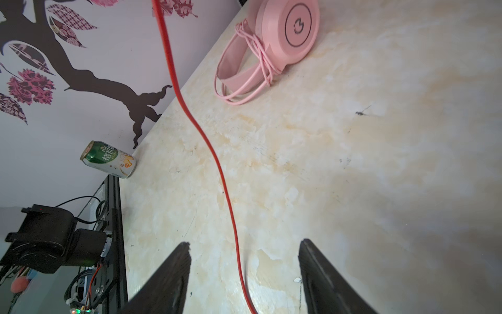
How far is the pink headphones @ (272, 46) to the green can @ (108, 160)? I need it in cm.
Close to 47.2 centimeters.
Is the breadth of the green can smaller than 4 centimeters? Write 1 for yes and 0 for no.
0
